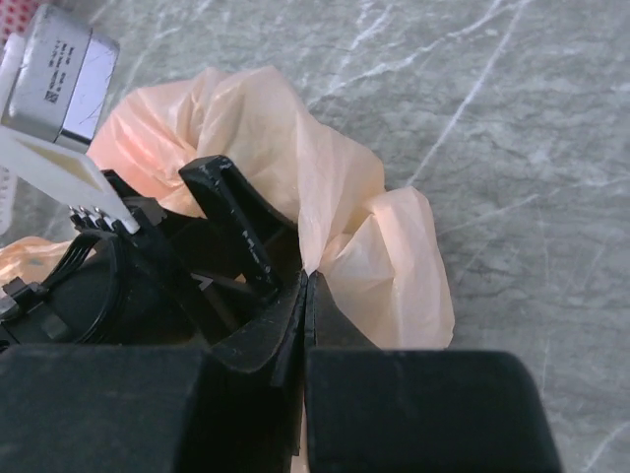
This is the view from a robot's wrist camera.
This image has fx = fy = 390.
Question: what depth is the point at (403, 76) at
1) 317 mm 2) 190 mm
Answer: 1)

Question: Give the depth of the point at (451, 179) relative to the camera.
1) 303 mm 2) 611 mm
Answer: 1)

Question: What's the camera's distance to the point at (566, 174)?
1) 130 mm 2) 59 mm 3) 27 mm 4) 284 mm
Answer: 4)

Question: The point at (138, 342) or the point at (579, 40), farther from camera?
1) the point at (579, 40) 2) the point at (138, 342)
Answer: 1)

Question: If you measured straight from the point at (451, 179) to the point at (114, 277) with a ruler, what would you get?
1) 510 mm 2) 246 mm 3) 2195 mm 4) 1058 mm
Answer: 2)

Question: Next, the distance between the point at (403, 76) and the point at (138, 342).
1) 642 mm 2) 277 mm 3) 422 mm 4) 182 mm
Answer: 2)

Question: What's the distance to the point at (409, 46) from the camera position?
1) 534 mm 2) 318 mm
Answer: 2)

